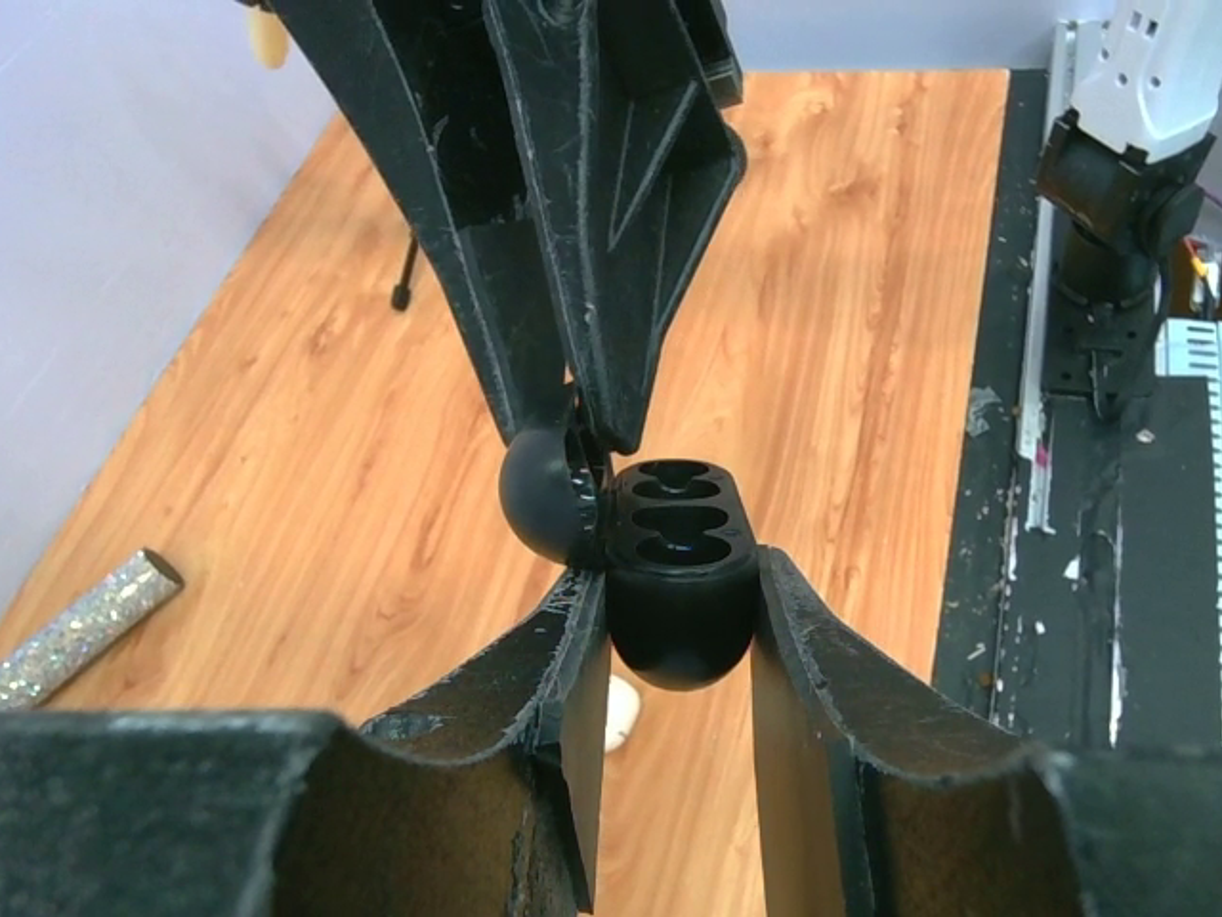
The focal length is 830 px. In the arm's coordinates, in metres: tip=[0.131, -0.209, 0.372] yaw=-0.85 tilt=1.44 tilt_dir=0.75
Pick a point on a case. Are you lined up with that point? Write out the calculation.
Case: at (680, 574)
Spot straight below the gripper: (684, 563)
Gap right in the picture ≈ 0.006 m
Gap up in the picture ≈ -0.014 m
Picture right, in the arm's axes = (cos(yaw), sin(yaw)) = (cos(-0.85), sin(-0.85)) = (0.660, -0.751)
Picture up, in the arm's axes = (-sin(yaw), cos(yaw)) = (0.751, 0.660)
Move = gap right × picture right + gap up × picture up = 0.006 × (0.660, -0.751) + (-0.014) × (0.751, 0.660) = (-0.007, -0.014) m
New position = tip + move = (0.131, -0.209) + (-0.007, -0.014) = (0.124, -0.223) m
Distance to move = √((-0.007)² + (-0.014)²) = 0.016 m
Lined up (within 0.02 m)? 0.016 < 0.02, so yes
